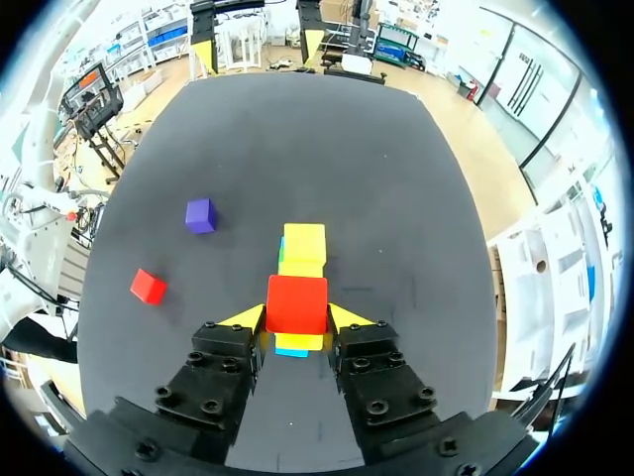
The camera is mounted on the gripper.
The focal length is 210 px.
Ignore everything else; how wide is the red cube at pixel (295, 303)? 1.2 inches
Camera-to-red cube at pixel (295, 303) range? 4.0 inches
